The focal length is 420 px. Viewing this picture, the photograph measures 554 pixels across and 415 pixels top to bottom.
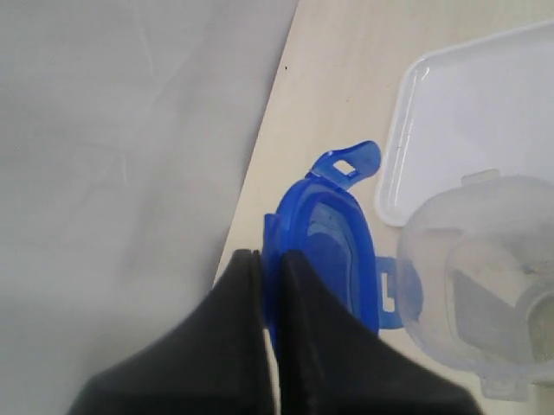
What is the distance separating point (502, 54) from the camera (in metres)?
0.397

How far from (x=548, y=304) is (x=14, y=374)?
0.471 meters

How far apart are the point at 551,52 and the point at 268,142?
1.159 feet

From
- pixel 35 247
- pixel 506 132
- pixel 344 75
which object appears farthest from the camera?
pixel 344 75

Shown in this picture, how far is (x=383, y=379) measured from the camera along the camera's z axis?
0.201ft

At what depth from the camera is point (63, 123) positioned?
46.4 centimetres

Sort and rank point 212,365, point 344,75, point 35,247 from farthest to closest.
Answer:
point 344,75 > point 35,247 > point 212,365

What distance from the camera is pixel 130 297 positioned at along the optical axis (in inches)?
20.00

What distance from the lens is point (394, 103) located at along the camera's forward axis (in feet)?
1.544

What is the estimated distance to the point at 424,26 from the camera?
0.484 m

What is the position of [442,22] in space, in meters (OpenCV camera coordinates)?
(0.182, -0.179, 0.468)

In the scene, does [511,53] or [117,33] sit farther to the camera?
[117,33]

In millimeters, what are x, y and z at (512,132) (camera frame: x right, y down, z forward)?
(198, -46, 359)

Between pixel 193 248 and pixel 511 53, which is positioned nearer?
pixel 511 53

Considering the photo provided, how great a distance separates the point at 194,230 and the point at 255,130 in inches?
7.27

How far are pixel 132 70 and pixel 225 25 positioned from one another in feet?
0.552

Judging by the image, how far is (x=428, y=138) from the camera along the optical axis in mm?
418

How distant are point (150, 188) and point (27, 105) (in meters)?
0.158

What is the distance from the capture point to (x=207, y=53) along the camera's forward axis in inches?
23.48

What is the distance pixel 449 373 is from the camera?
0.321m

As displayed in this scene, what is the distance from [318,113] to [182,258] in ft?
0.855

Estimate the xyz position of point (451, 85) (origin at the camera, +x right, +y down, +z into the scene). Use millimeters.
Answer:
(174, -102, 424)
